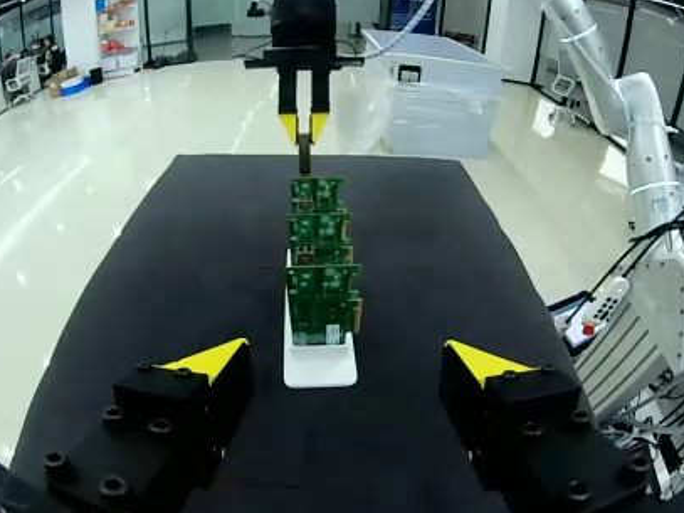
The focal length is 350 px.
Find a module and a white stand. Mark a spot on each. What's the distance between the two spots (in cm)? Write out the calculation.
Module: pixel (325, 301), depth ≈ 31.9 cm
White stand: pixel (310, 367), depth ≈ 36.5 cm
Offset in the image plane ≈ 9.2 cm
Depth offset = 36.5 - 31.9 = 4.6 cm
Distance = √(offset in the image plane² + depth offset²) = √(9.2² + 4.6²) = 10.3 cm
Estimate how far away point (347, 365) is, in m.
0.371
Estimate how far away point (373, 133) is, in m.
2.683
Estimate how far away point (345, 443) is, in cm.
29.9
